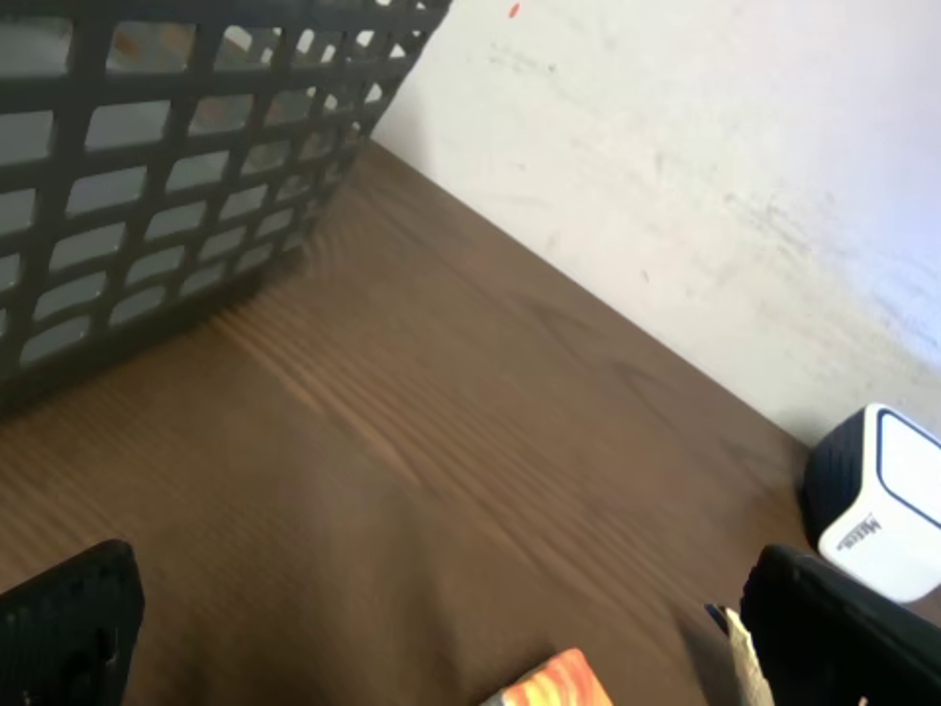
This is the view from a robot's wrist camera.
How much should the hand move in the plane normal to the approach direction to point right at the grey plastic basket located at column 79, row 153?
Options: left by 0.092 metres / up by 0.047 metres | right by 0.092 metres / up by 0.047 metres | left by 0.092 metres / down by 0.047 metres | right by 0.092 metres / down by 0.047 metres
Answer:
left by 0.092 metres / up by 0.047 metres
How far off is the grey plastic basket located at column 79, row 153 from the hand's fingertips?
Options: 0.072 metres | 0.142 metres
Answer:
0.142 metres
